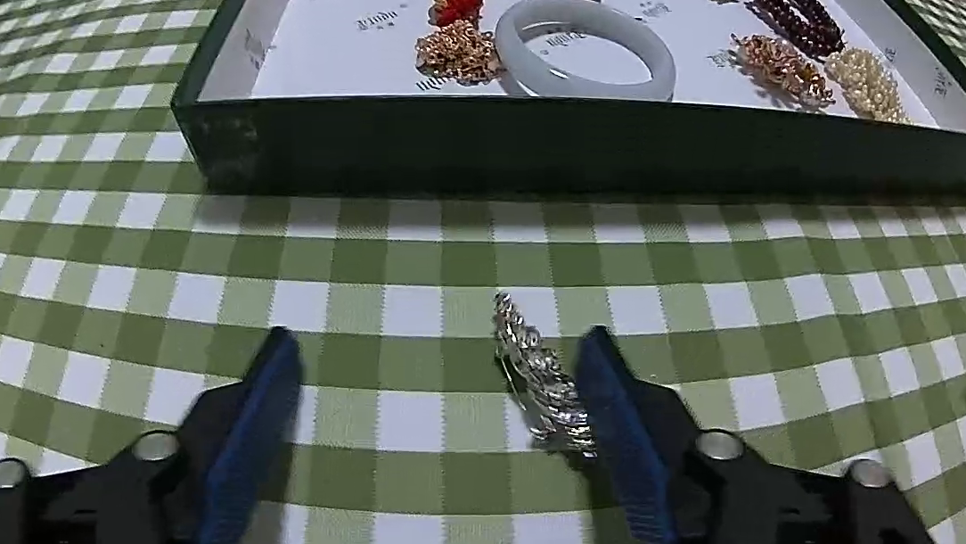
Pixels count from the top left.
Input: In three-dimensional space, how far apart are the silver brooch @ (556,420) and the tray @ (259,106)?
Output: around 10.1 cm
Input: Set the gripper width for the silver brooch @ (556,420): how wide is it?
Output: around 1.2 cm
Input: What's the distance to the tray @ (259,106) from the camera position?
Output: around 13.1 cm
